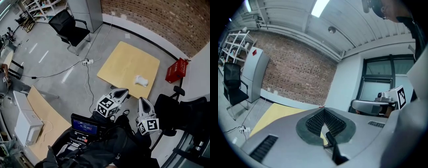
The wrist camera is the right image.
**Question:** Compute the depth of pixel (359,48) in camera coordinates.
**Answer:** Looks like 115.3 centimeters.

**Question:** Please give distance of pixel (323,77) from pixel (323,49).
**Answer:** About 104.6 centimeters apart.

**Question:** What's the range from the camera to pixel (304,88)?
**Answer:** It's 167.4 centimeters away.

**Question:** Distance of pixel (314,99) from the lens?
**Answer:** The camera is 188.1 centimeters from pixel (314,99).

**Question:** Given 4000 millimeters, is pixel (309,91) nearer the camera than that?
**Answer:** yes

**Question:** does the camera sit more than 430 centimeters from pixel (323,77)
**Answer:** no

